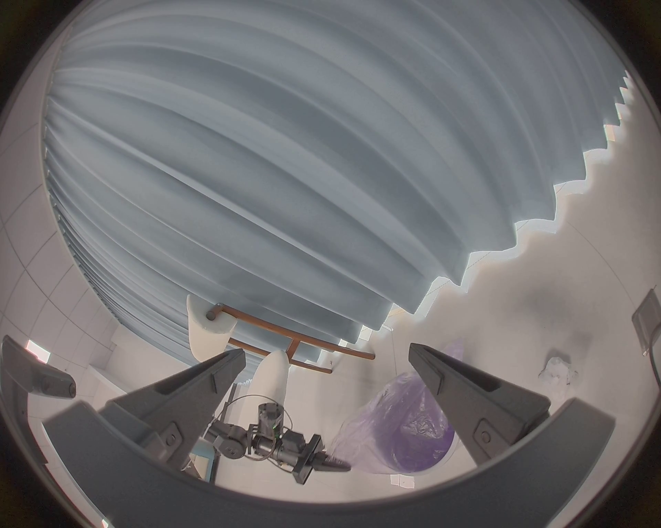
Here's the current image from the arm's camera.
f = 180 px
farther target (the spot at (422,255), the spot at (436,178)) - The spot at (422,255)
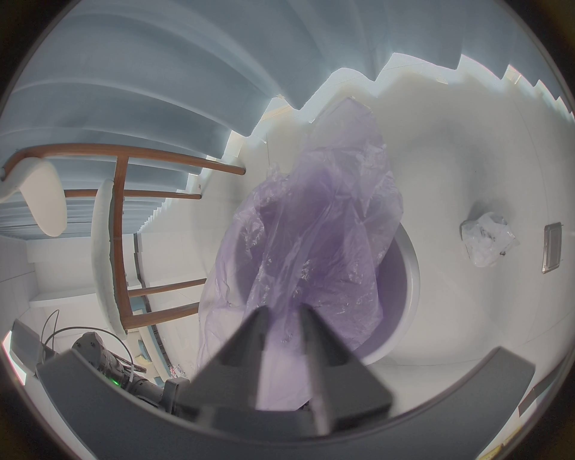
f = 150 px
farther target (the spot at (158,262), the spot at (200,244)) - The spot at (158,262)
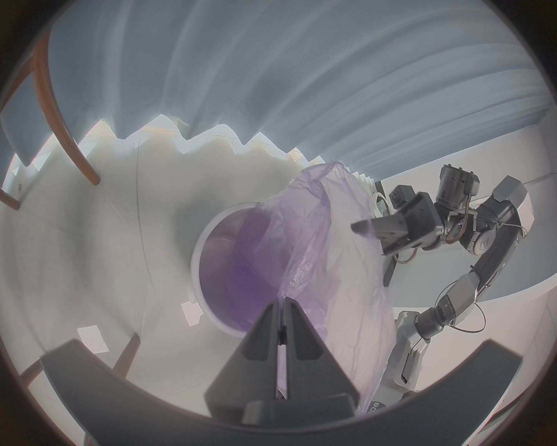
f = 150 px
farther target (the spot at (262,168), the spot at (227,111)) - The spot at (262,168)
